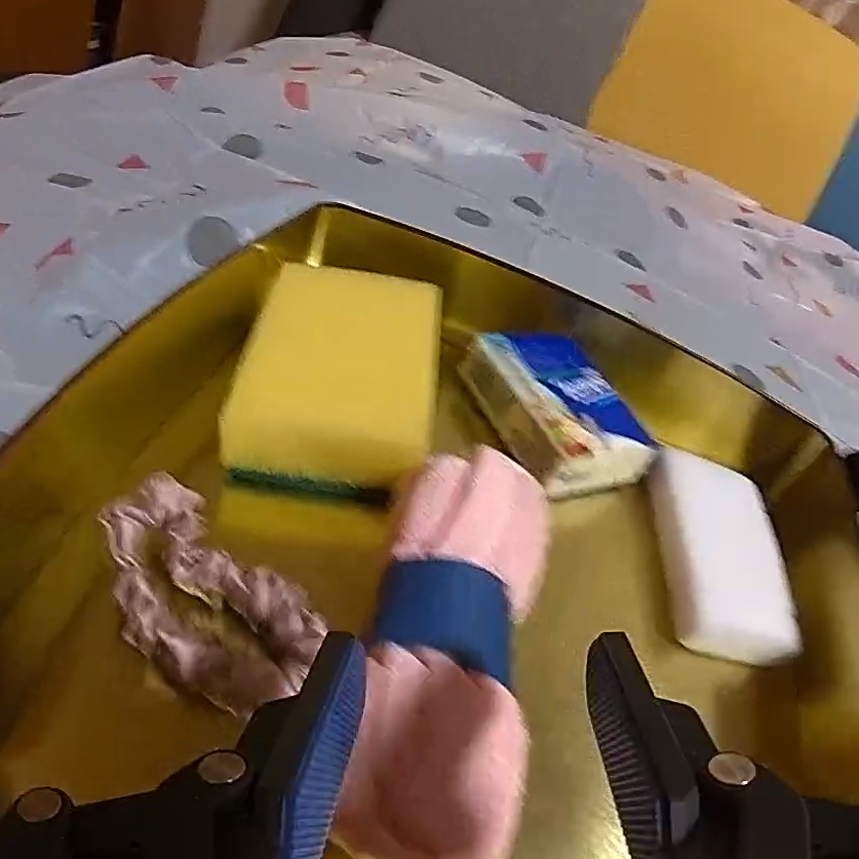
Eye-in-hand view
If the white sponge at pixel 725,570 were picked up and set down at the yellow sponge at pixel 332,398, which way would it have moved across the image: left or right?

Left

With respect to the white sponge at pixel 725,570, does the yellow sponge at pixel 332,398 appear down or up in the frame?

Up

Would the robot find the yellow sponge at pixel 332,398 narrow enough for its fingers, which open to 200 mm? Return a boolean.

True

